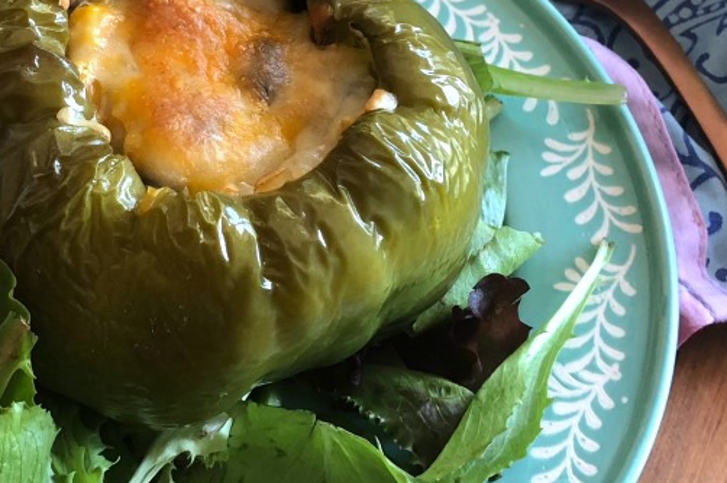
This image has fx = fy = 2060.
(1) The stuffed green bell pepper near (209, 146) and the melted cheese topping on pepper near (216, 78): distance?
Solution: about 1.6 cm
